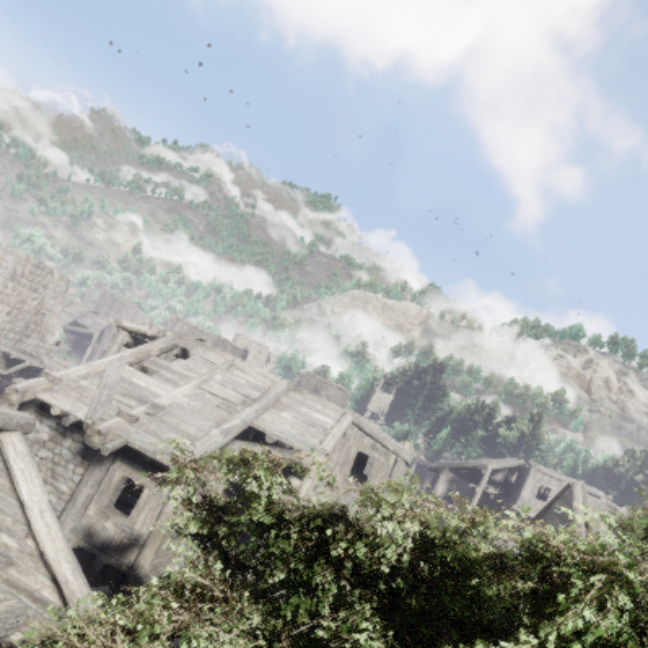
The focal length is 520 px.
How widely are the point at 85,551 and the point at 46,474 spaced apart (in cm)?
246

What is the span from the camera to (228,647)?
5349 millimetres

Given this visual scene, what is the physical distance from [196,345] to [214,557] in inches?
485

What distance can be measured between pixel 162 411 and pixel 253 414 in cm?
252

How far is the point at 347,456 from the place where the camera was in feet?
56.1

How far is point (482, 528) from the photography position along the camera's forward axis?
7038 millimetres

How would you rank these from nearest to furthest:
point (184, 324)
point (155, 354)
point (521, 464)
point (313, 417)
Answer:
point (313, 417) < point (155, 354) < point (521, 464) < point (184, 324)

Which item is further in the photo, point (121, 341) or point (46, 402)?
point (121, 341)

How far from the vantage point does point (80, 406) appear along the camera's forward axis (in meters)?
13.7

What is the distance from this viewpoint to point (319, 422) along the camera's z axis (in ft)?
53.8

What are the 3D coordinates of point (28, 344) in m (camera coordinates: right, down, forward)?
(-16.76, 1.39, 30.66)

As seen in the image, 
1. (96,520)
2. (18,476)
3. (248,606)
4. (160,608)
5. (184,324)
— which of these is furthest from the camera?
(184,324)

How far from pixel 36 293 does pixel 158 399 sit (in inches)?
747

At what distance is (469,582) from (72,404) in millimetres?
11252

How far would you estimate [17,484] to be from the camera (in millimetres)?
9808

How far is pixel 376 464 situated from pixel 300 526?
10974mm

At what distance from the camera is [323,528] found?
6.08m

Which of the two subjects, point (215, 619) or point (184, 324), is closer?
point (215, 619)

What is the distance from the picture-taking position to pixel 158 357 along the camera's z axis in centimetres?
1847

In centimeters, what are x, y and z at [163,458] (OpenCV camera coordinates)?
(-388, 333, 1257)

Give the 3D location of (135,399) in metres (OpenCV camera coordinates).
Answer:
(-5.18, 2.18, 14.56)

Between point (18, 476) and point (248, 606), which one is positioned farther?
point (18, 476)

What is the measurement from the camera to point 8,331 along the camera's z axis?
95.0 feet
